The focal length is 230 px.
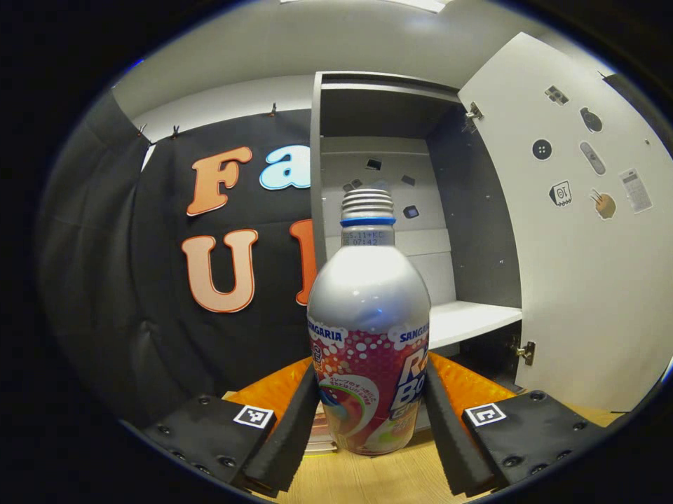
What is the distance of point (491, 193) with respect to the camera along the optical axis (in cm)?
37.2

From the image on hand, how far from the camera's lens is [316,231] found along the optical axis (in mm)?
292

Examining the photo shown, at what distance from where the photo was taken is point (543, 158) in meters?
0.21

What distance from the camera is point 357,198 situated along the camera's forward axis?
101mm

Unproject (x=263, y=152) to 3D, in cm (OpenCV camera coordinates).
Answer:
(-29.9, -43.3, 76.5)

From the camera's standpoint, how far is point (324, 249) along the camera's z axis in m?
0.29

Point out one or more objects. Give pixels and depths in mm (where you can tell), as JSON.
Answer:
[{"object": "wooden table", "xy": [371, 479]}, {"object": "cabinet", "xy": [434, 207], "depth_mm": 584}, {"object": "white door", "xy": [587, 244]}, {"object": "silver bottle", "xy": [368, 336], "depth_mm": 81}]

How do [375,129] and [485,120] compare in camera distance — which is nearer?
[485,120]

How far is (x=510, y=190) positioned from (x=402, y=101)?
0.35 metres

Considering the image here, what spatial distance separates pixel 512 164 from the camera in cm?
28.5

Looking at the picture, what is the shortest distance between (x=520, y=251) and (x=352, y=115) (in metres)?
0.54

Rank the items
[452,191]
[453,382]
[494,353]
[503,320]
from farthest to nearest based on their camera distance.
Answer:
[452,191], [494,353], [503,320], [453,382]

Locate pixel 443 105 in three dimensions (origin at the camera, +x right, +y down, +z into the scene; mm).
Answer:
(249, -425, 399)

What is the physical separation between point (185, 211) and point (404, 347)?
891 mm

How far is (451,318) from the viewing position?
1.222 feet

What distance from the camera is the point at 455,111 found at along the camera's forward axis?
0.41 metres

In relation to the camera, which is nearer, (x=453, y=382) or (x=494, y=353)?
(x=453, y=382)

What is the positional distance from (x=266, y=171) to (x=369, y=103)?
46.2 centimetres
